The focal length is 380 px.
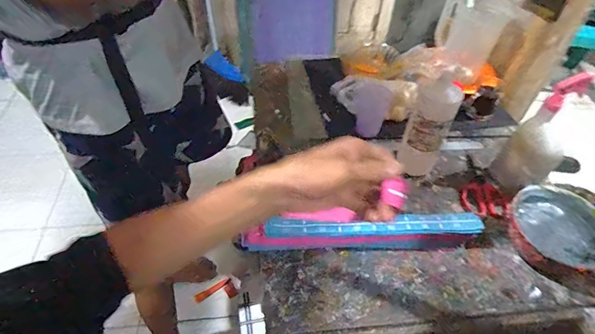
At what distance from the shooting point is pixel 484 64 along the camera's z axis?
1.030 m

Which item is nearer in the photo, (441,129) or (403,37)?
(441,129)

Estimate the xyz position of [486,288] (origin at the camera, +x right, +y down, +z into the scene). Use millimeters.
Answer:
(334, 215, 672)

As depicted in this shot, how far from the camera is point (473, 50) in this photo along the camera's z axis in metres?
1.025

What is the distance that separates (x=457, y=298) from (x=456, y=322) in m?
0.039

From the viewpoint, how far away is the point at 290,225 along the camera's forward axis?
2.183ft

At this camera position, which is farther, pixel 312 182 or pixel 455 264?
pixel 455 264

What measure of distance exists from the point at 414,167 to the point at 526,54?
0.453 meters

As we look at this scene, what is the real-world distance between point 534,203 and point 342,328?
44.1cm

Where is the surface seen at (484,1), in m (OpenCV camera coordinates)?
(0.475, -0.422, 0.968)

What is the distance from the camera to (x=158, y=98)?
2.711 ft

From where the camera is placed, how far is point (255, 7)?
186.7 cm

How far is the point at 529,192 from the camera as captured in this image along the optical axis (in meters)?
0.731

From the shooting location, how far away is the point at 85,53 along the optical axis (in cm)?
57.5

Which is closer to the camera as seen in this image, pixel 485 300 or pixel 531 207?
pixel 485 300

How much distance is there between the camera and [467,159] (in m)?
0.889

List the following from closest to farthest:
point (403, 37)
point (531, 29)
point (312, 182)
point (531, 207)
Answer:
point (312, 182) < point (531, 207) < point (531, 29) < point (403, 37)

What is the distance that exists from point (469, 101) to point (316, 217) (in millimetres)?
543

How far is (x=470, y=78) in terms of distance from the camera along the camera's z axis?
41.26 inches

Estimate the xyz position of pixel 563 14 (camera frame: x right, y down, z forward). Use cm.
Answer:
(62.8, -36.1, 89.8)

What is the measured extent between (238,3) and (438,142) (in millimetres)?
1416

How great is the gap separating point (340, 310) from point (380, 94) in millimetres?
525

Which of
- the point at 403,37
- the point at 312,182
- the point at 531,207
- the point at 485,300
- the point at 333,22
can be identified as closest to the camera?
the point at 312,182
